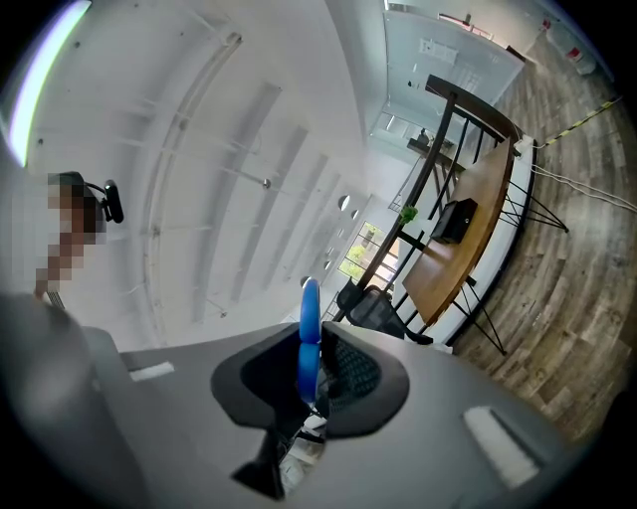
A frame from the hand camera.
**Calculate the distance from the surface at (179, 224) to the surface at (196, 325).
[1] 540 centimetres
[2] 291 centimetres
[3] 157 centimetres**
[2] 291 centimetres

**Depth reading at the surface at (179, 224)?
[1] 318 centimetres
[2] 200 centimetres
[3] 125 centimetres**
[2] 200 centimetres

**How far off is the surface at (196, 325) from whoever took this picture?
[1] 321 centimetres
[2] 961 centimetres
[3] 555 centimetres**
[1] 321 centimetres

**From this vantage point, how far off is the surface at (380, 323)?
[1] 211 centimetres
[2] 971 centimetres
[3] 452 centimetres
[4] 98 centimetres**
[4] 98 centimetres

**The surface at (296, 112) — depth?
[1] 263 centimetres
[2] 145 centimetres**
[1] 263 centimetres

